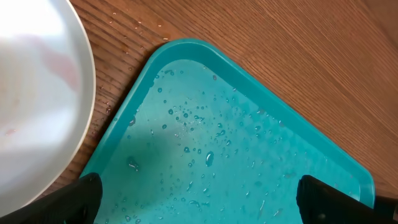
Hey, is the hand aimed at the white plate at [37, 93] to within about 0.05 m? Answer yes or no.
no
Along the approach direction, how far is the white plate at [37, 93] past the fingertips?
2.2 in
